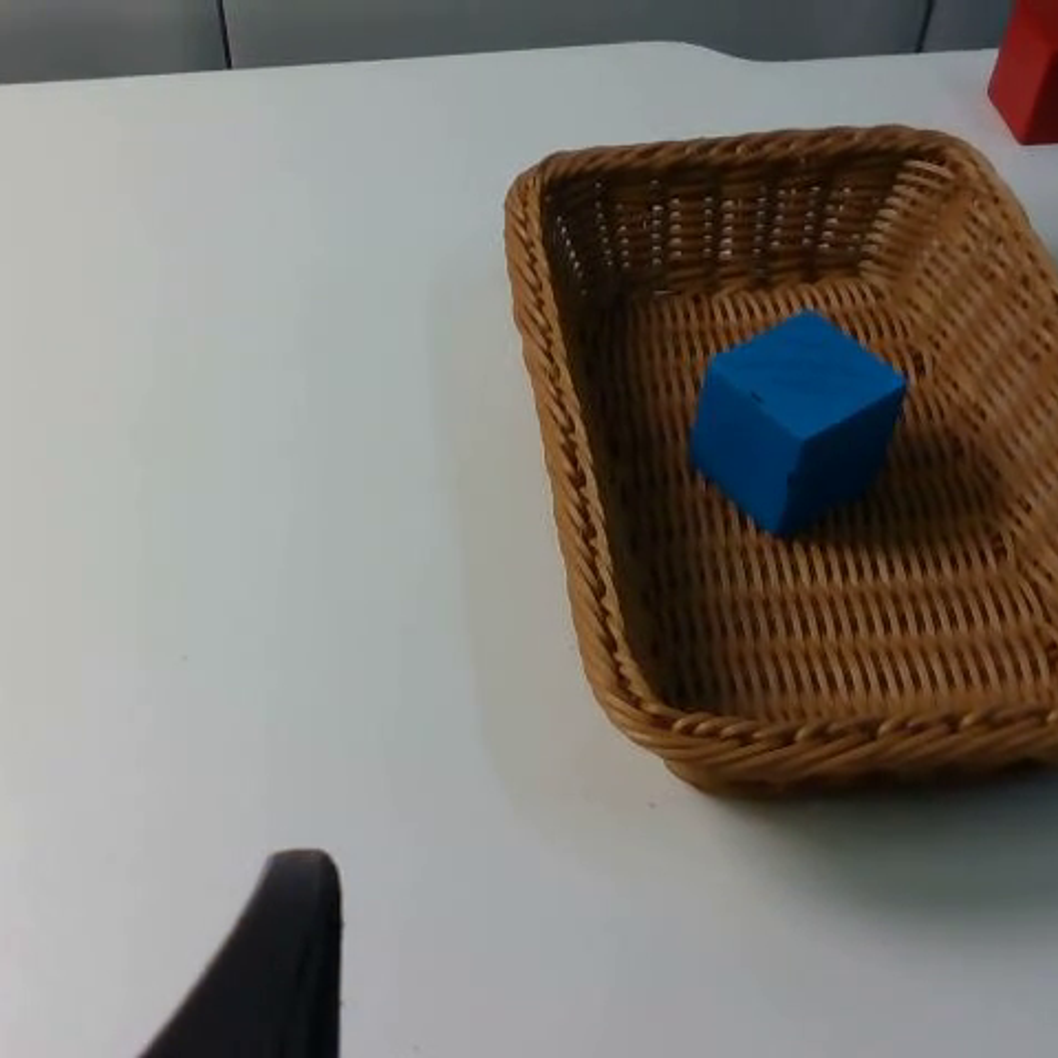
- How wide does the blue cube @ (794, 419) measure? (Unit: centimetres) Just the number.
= 7.9
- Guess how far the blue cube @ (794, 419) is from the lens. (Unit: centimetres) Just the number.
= 47.1
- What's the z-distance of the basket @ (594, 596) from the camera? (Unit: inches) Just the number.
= 16.9
